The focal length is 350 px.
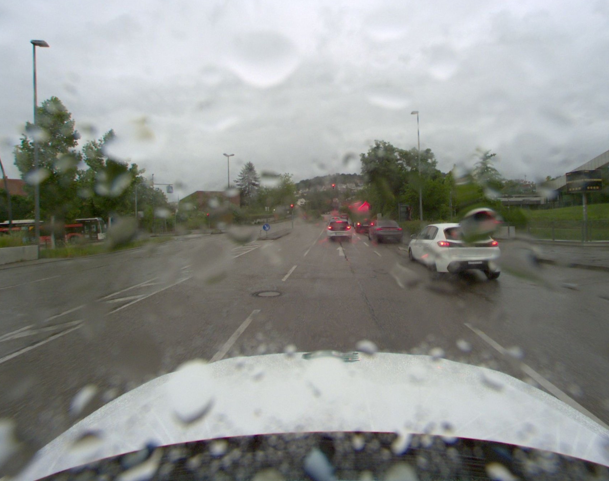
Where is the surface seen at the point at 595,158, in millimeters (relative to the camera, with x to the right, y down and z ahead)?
(54785, -15174, 61322)

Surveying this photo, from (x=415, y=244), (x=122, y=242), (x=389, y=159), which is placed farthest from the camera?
(x=389, y=159)

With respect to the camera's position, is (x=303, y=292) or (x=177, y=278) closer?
(x=303, y=292)

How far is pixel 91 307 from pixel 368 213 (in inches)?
2587

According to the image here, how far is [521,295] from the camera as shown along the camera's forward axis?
6.72 metres

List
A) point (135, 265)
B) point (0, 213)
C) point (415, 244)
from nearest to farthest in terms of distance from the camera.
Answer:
point (415, 244), point (135, 265), point (0, 213)

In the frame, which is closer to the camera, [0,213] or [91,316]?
[91,316]

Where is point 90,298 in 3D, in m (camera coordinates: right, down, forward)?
(-4.39, 1.16, 7.57)

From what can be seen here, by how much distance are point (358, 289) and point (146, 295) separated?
451cm

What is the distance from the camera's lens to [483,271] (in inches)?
297

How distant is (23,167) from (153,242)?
9.99 m

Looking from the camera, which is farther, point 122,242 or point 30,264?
point 122,242

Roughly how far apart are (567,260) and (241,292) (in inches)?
383

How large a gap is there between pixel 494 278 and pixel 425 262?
1.76 metres

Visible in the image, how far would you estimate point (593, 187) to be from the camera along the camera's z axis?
51.0 feet

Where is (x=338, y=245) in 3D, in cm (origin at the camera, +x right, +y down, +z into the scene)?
(205, 27, 2005)

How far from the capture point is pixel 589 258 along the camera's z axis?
10401 millimetres

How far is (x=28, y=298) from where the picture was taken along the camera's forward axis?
7.90 metres

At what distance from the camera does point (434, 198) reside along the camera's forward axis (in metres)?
28.7

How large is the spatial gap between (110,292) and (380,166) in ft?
120

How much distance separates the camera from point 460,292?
8100 millimetres

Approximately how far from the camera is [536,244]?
17.2 meters

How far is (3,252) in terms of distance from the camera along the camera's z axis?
14.3m
